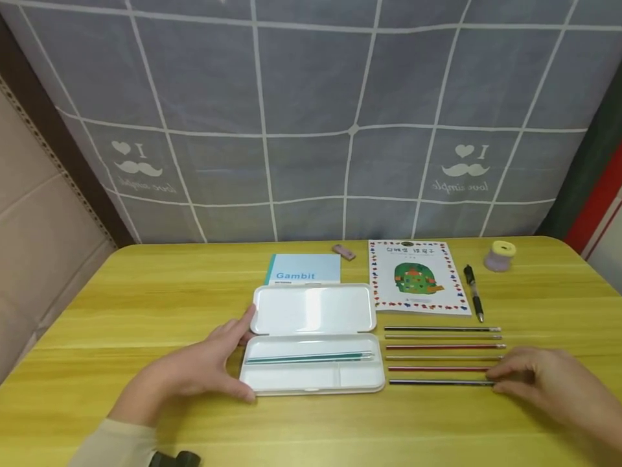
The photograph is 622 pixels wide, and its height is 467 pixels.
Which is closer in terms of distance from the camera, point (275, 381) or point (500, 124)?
point (275, 381)

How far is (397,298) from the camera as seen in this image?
523mm

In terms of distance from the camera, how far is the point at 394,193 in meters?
0.631

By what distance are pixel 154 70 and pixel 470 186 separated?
22.98 inches

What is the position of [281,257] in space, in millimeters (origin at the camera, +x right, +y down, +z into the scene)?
(-60, 56, 636)

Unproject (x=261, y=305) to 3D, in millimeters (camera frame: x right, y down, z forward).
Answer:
(-80, 131, 502)

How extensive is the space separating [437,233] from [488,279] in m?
0.162

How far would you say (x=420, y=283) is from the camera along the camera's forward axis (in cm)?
54.9

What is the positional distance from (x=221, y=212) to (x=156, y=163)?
0.491ft

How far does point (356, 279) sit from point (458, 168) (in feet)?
1.024

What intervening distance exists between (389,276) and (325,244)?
0.174 m

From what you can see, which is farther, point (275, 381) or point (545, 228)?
point (545, 228)

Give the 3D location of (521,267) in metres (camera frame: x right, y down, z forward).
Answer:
(0.416, 0.074, 0.569)

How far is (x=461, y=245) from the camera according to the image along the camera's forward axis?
0.632 metres

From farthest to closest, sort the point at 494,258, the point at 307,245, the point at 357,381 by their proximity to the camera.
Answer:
1. the point at 307,245
2. the point at 494,258
3. the point at 357,381

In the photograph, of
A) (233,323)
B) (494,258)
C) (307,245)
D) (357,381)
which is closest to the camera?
(357,381)

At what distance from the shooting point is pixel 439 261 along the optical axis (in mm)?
593

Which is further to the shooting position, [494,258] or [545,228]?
[545,228]

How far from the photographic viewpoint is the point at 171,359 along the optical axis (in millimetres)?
371

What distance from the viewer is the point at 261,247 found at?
2.330 ft

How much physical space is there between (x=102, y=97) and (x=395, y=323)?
60.7cm

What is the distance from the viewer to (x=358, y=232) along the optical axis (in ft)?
2.254

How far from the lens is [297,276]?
592 mm
